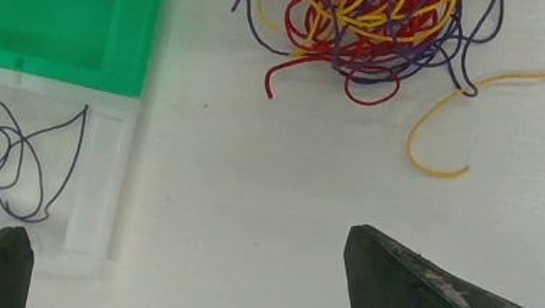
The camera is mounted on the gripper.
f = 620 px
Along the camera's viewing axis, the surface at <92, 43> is 435 mm out.
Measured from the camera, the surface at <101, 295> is 429 mm away.
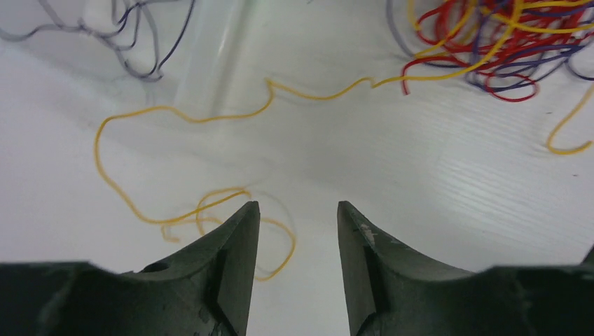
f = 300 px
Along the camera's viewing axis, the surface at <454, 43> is 206 mm out.
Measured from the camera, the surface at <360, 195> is 250 mm away.
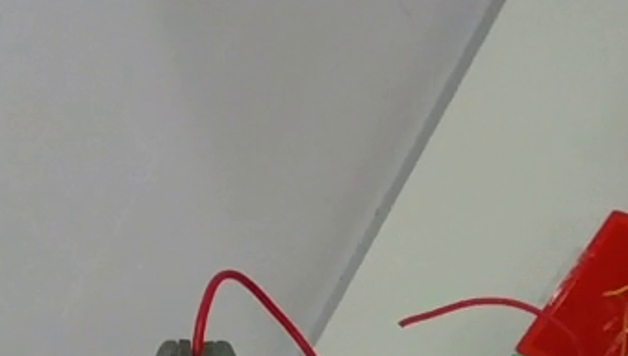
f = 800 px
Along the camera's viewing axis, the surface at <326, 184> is 807 mm out.
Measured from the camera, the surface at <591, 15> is 808 mm away.
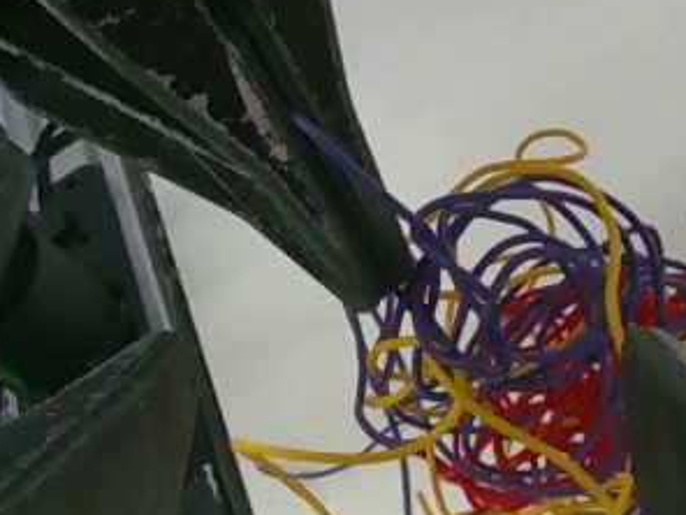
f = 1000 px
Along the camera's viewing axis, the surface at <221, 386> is 440 mm out.
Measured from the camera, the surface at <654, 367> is 126 mm away.
